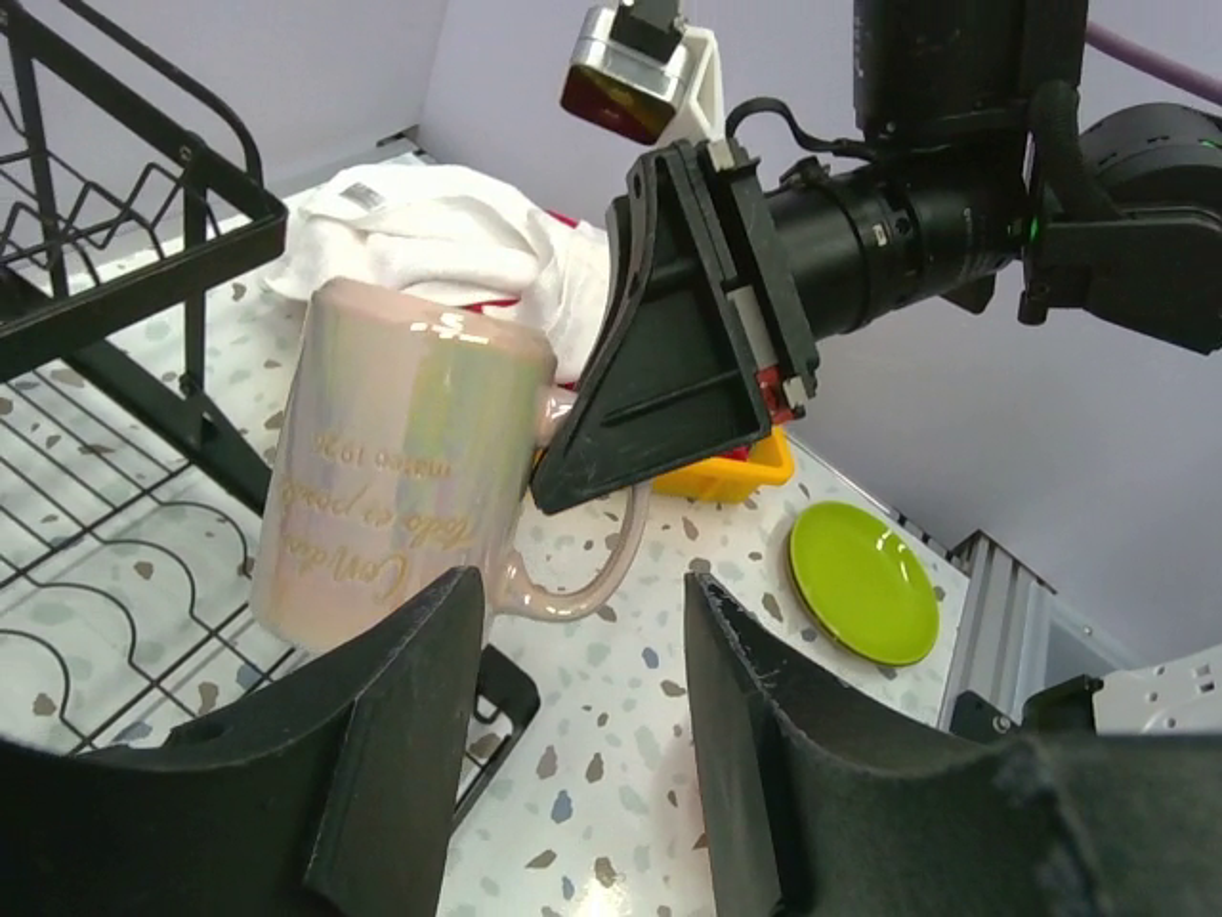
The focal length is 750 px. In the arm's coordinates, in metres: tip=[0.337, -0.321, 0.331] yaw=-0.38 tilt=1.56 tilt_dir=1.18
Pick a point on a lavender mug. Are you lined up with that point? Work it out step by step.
Lavender mug: pixel (422, 411)
Spot straight below the gripper: (371, 898)
Offset right in the image ~ -0.037 m, ignoring height (the point only appears right of the landing spot because of the viewpoint)
Offset up in the image ~ 0.076 m
Image right, in the arm's axes = (cos(yaw), sin(yaw)) = (cos(-0.38), sin(-0.38)) = (0.929, -0.371)
Image up, in the arm's axes = (-sin(yaw), cos(yaw)) = (0.371, 0.929)
Move = offset right * image right + offset up * image up = -0.037 * (0.929, -0.371) + 0.076 * (0.371, 0.929) = (-0.006, 0.084) m
Goal = tip + move = (0.337, -0.321) + (-0.006, 0.084) = (0.331, -0.237) m
Length of the move = sqrt((-0.006)**2 + 0.084**2) = 0.084 m
Lined up (within 0.02 m)? 0.084 >= 0.02, so no
